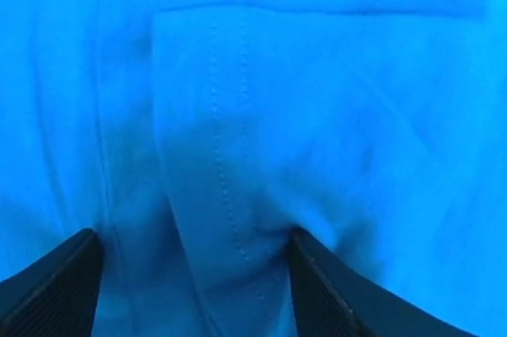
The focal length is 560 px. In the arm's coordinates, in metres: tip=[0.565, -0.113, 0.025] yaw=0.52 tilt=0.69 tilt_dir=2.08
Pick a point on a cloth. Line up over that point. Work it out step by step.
Cloth: at (187, 40)
Going straight down, the gripper lands at: (193, 234)
Offset right in the image ≈ -0.001 m
Offset up in the image ≈ 0.050 m
Image right, in the arm's axes = (cos(yaw), sin(yaw)) = (cos(0.52), sin(0.52)) = (0.868, 0.497)
Image up, in the arm's axes = (-sin(yaw), cos(yaw)) = (-0.497, 0.868)
Move = offset right × image right + offset up × image up = -0.001 × (0.868, 0.497) + 0.050 × (-0.497, 0.868) = (-0.026, 0.043) m
Target = tip + move = (0.565, -0.113) + (-0.026, 0.043) = (0.539, -0.070) m
Distance to move = √((-0.026)² + 0.043²) = 0.050 m
Already lined up (within 0.02 m)? 0.050 ≥ 0.02, so no
